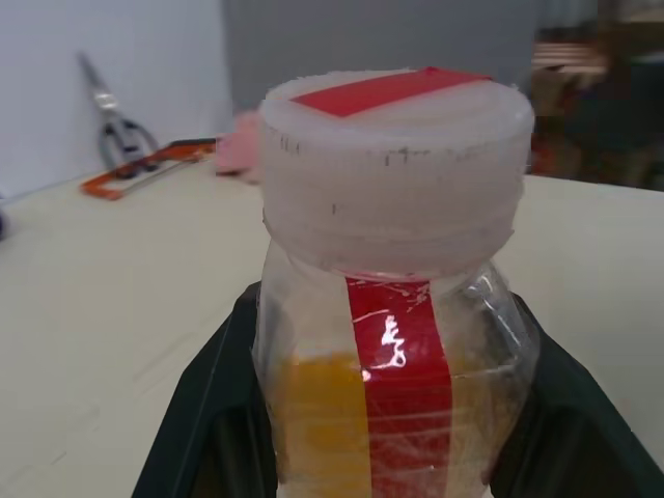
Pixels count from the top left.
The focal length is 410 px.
> What distance is the spot at pixel x=294, y=432 from the camera at, in mm? Don't use digits.
Sixty-four millimetres.
> If I drew a straight line from the spot at pixel x=534, y=480 to the spot at pixel x=365, y=87, how long would it be, in mm? Don't use digits.
Sixty-seven millimetres.
> Based on this photo, what's the distance between the spot at pixel x=347, y=278 and the spot at pixel x=504, y=421, in mm? Don't use digits.
Thirty-three millimetres.
> Checking: how far is the spot at pixel x=294, y=432 from the spot at pixel x=497, y=448, in mm? Don't use digits.
Thirty-three millimetres.
> Along the viewing direction, how far away is the spot at pixel x=452, y=383, in mm? Don't use digits.
Fifty-eight millimetres.
> I'd like the distance from the camera to the spot at pixel x=497, y=448. Give it in mm. Don't use digits.
Sixty-six millimetres.
> The spot at pixel x=534, y=480 is how far from the camera, in mm? Don't use digits.
Sixty-four millimetres.
